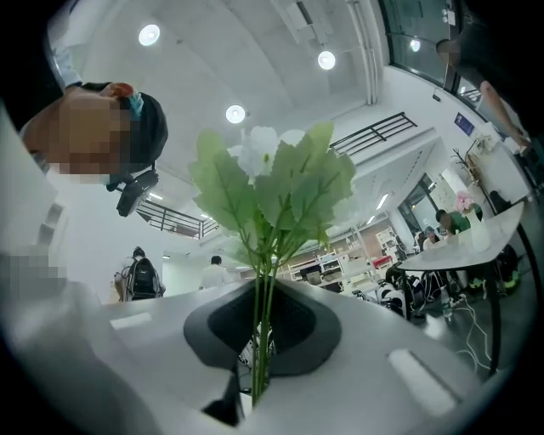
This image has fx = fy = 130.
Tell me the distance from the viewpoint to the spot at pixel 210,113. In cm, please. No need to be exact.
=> 344 cm.
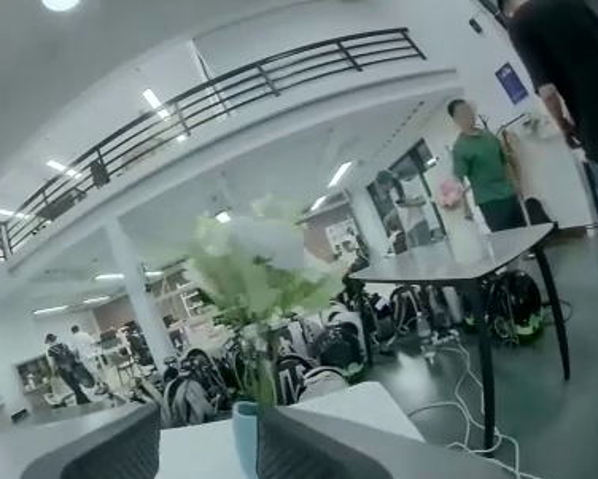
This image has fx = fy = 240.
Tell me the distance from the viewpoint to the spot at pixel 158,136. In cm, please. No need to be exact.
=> 291 cm.
